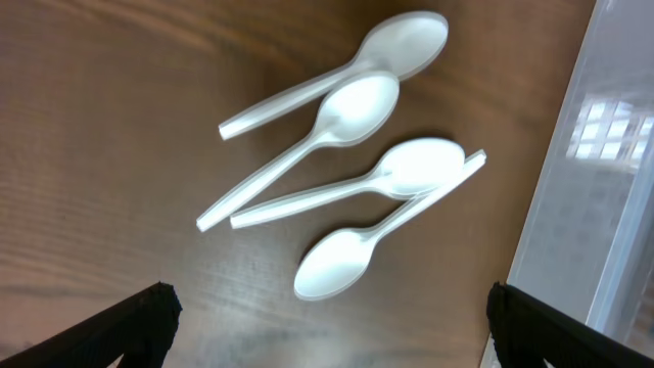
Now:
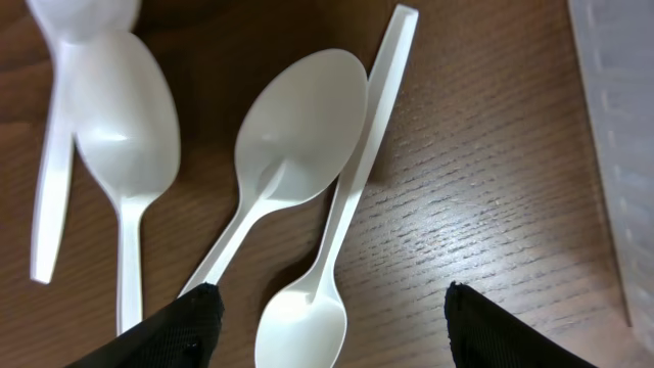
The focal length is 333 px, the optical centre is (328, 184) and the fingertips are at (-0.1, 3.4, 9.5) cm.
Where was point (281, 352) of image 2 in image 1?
[324, 263]
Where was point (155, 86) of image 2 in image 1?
[391, 108]
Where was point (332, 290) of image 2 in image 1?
[374, 245]
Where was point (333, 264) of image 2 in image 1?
[381, 234]
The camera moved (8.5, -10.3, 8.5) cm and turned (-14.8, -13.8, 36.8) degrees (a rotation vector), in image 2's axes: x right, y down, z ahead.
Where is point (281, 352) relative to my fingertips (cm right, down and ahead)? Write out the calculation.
Match in image 1: (324, 263)
Lens distortion: small
With the camera's turn undone = (324, 263) rotated by (14.8, 13.8, -36.8) degrees = (422, 143)
Parallax in y = 143 - 352 = -209 px
Pixels from centre = 143 - 184 = -41 px
Depth = (focal length * move down - pixels from centre * move ahead) / parallax = (333 * (-10.3) - (-41) * 8.5) / (-209) = (-3429.9 - (-348.5)) / (-209) = -3081.4 / (-209) = 14.7 cm
Right of the camera = (x - centre x) * depth / focal length = (281 - 328) * 14.7 / 333 = -2.1 cm
Down from the camera = (y - centre y) * depth / focal length = (352 - 184) * 14.7 / 333 = 7.4 cm
Offset = (right, down, depth) - fingertips = (-2.1, 7.4, 14.7) - (-0.1, 3.4, 9.5) = (-2.0, 4.0, 5.2) cm
Between the fingers? no
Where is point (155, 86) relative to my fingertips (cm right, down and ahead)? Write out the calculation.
Match in image 1: (391, 108)
Lens distortion: small
With the camera's turn undone = (391, 108) rotated by (14.8, 13.8, -36.8) degrees = (386, -48)
Parallax in x = 386 - 155 = 231 px
Pixels from centre = 386 - 328 = 58 px
Depth = (focal length * move right - pixels from centre * move ahead) / parallax = (333 * 8.5 - 58 * 8.5) / 231 = (2830.5 - 493) / 231 = 2337.5 / 231 = 10.1 cm
Right of the camera = (x - centre x) * depth / focal length = (155 - 328) * 10.1 / 333 = -5.2 cm
Down from the camera = (y - centre y) * depth / focal length = (86 - 184) * 10.1 / 333 = -3.0 cm
Offset = (right, down, depth) - fingertips = (-5.2, -3.0, 10.1) - (-0.1, 3.4, 9.5) = (-5.1, -6.4, 0.6) cm
Between the fingers? no
